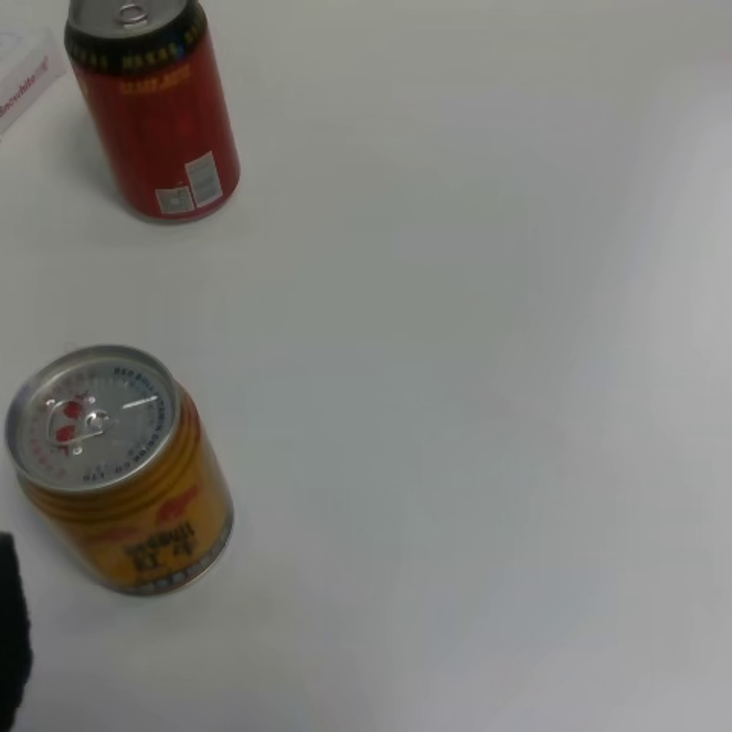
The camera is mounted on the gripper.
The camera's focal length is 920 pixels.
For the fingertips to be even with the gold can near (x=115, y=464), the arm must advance 0.165 metres.
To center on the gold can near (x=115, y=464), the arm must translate left.
